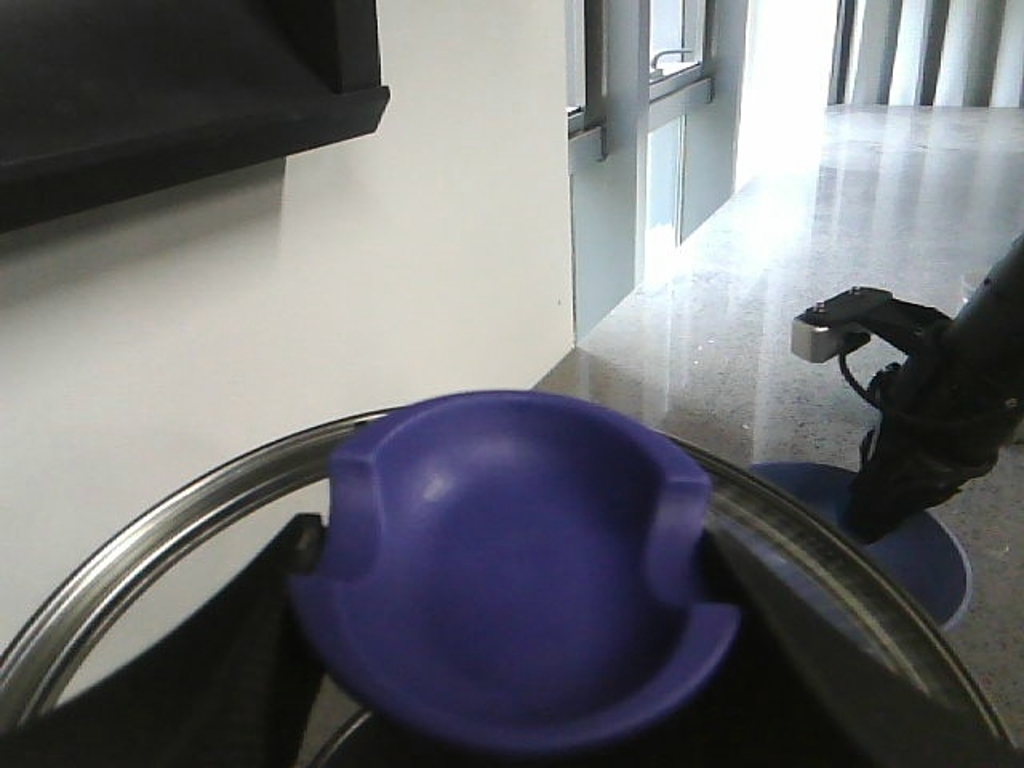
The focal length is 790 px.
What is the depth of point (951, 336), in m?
0.446
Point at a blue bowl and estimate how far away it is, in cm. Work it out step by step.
Location: (503, 592)
Opposite edges: (331, 513), (732, 639)
Apparent span = √((732 - 331)² + (639 - 513)²) = 420 px
True span ≈ 5.5 cm
Depth = focal length · true span / apparent span = 790 · 5.5 / 420 = 10.3 cm
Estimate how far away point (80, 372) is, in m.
0.368
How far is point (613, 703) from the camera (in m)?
0.095
